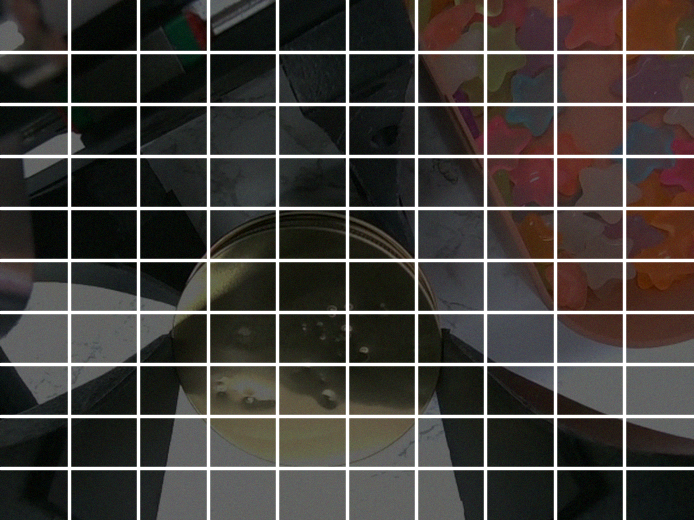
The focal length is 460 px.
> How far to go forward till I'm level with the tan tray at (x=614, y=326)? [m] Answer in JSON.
{"answer_m": 0.008}
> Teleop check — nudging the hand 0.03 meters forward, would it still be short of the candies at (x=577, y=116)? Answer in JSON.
{"answer": true}
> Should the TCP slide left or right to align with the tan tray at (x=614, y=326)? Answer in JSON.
{"answer": "right"}
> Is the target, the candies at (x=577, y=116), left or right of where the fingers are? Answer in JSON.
{"answer": "right"}
